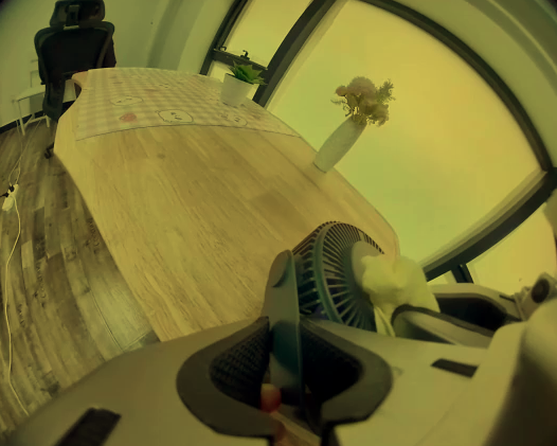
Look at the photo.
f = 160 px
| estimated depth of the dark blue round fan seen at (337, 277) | 12 cm. |
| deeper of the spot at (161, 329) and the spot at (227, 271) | The spot at (227, 271). |
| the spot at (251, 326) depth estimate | 9 cm. |
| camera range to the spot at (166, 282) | 12 cm. |
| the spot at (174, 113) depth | 31 cm. |
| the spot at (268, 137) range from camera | 47 cm. |
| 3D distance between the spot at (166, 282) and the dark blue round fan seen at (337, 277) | 15 cm. |
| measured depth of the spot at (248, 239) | 20 cm. |
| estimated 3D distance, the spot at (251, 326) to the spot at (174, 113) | 45 cm. |
